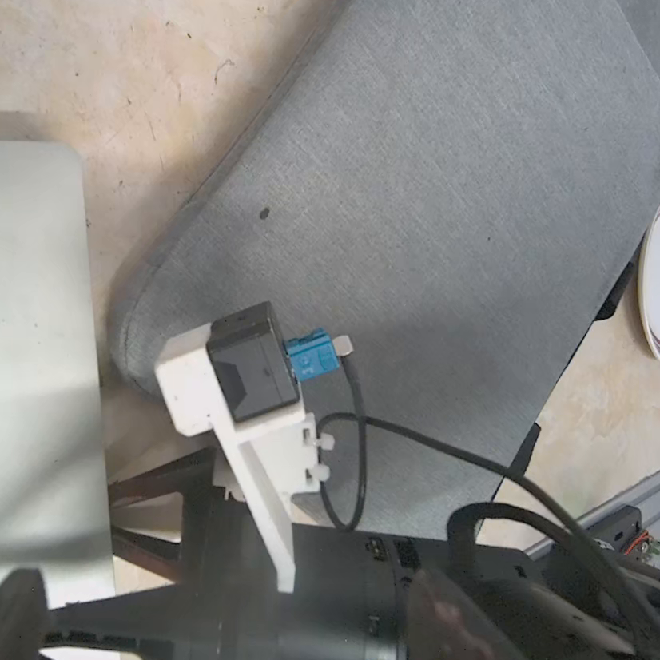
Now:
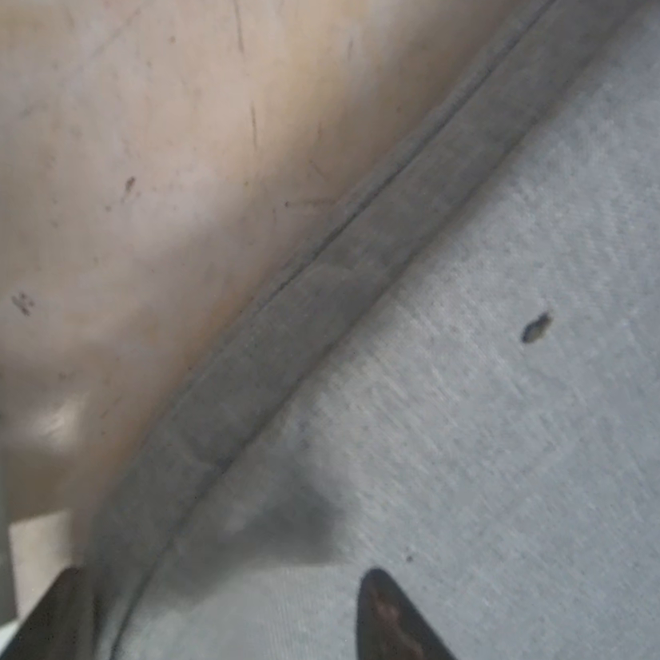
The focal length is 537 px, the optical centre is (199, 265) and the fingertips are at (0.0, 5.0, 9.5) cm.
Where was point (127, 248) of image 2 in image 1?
[122, 206]
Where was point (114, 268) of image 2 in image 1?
[118, 212]
